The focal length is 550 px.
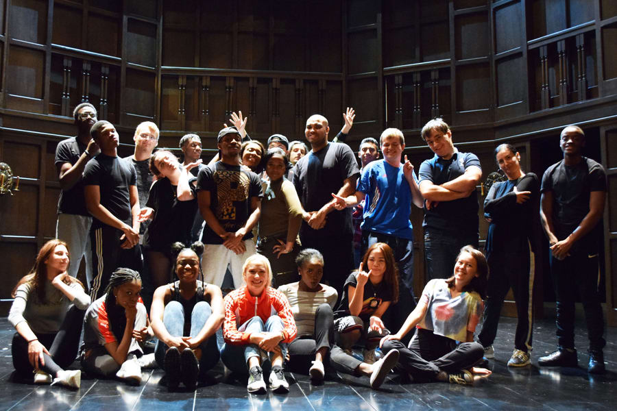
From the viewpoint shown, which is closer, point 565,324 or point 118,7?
point 565,324

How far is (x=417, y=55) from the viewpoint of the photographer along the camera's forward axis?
6863 millimetres

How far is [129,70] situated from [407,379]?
17.3 ft

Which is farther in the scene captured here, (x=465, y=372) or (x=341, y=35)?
(x=341, y=35)

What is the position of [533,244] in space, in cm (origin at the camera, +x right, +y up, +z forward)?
(142, -25, 347)

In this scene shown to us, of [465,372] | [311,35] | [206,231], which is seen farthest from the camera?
[311,35]

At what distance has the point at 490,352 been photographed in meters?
3.60

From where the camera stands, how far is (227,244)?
3.50m

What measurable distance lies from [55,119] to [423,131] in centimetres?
434

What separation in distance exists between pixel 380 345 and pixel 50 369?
5.72 feet

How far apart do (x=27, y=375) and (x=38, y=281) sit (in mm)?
501

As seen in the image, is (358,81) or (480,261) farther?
(358,81)

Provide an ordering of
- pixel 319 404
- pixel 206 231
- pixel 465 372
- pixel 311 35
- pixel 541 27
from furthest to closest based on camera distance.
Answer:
pixel 311 35
pixel 541 27
pixel 206 231
pixel 465 372
pixel 319 404

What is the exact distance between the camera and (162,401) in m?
2.50

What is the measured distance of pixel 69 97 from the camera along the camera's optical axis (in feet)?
20.6

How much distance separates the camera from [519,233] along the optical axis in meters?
3.44

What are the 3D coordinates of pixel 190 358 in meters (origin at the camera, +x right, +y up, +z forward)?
(-0.58, -0.76, 2.71)

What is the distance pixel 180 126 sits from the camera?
6801 millimetres

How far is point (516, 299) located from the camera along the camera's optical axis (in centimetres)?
349

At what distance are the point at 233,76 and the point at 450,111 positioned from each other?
2.74m

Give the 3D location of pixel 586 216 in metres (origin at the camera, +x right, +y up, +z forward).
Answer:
(1.71, -0.07, 3.37)

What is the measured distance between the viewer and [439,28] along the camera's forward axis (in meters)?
6.84

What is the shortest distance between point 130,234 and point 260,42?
432cm
